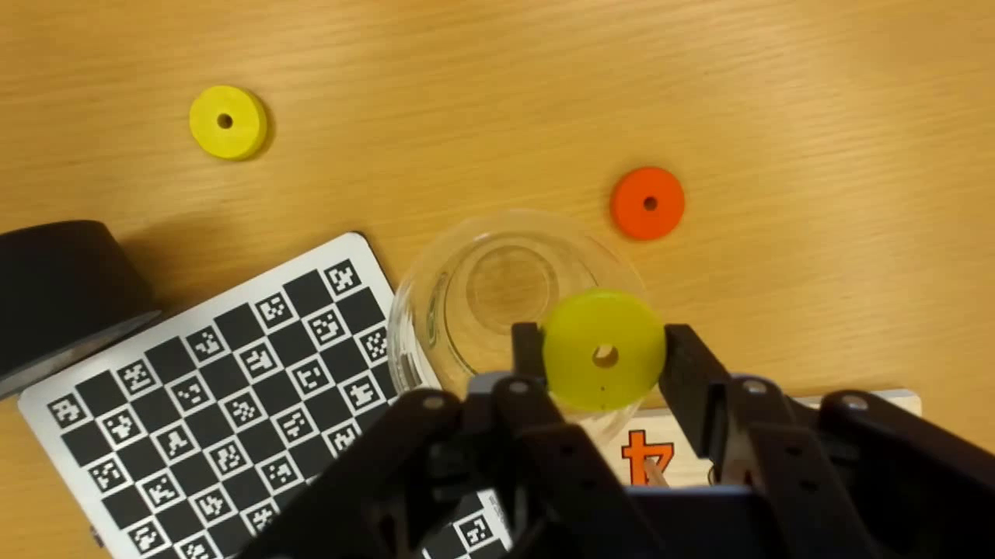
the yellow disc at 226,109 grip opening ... 37 mm
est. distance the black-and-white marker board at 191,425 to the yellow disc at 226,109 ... 166 mm
